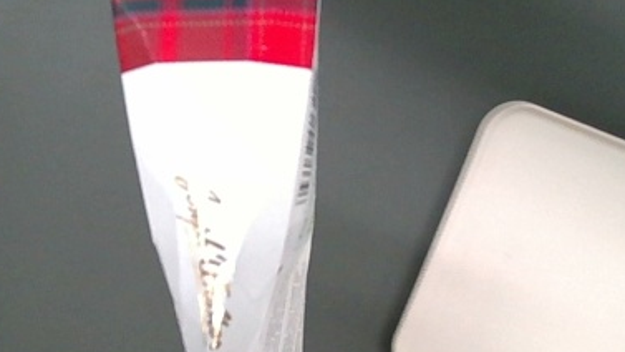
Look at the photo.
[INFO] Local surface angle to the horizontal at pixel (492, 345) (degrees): 1
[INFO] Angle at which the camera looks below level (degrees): 85
